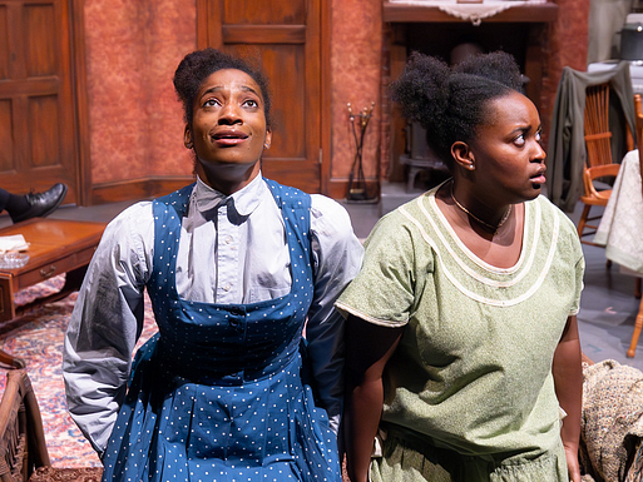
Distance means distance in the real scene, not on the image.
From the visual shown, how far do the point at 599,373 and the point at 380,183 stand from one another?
5164mm

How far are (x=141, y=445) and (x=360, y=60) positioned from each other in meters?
5.98

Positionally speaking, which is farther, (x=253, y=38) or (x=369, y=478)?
(x=253, y=38)

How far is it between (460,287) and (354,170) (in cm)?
592

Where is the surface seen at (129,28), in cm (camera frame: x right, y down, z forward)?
(-133, -147, 767)

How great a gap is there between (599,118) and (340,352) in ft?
14.0

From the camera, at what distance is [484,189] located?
2.05 meters

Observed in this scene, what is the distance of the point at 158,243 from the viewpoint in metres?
2.04

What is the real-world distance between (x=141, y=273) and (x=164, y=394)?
24cm

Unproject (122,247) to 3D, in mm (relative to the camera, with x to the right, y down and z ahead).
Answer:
(-363, 11, 2026)

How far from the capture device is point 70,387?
7.01 ft

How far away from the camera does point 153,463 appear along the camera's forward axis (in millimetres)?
2050

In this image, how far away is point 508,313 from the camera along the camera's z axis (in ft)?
6.61

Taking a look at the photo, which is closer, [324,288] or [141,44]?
[324,288]

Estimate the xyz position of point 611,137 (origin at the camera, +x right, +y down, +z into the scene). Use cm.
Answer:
(160, -58, 624)

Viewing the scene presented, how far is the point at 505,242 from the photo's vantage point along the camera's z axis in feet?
6.87

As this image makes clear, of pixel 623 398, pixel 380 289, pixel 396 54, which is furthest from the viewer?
pixel 396 54

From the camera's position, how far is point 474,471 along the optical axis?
2.12m

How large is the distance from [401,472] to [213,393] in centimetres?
40

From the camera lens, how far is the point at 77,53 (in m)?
7.47

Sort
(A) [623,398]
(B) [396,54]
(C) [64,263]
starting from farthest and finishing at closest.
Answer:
1. (B) [396,54]
2. (C) [64,263]
3. (A) [623,398]

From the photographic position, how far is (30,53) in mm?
7354

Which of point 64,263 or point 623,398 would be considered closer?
point 623,398
